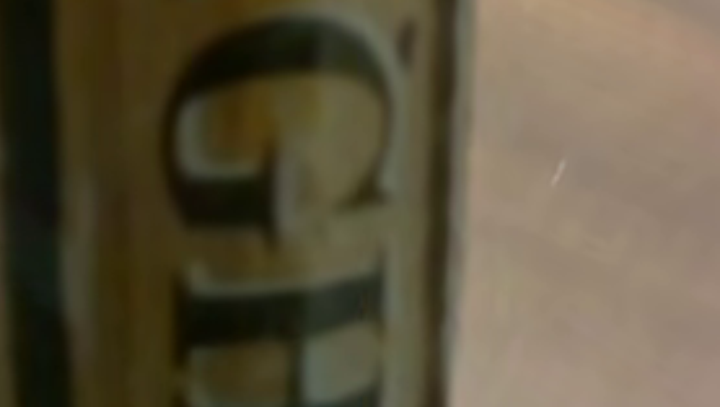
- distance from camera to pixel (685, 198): 472 mm
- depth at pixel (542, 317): 425 mm
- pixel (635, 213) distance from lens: 458 mm
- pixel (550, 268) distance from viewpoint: 433 mm
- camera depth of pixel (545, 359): 422 mm
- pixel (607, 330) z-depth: 438 mm
